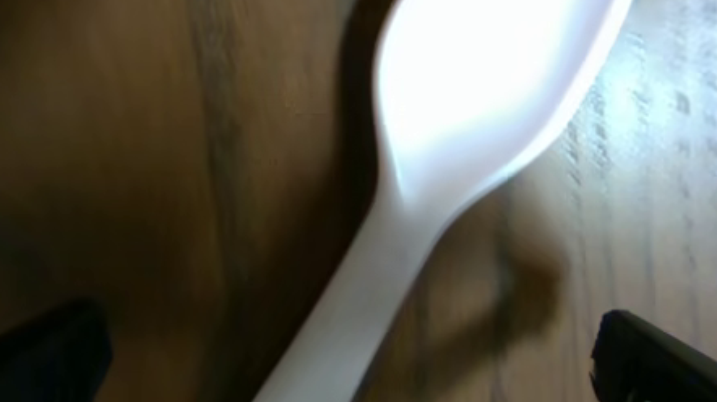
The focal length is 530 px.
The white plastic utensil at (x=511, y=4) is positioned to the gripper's right.
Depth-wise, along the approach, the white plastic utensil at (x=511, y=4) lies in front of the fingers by 0.013 m.
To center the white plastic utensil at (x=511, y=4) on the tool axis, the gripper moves 0.026 m to the right and 0.058 m up.
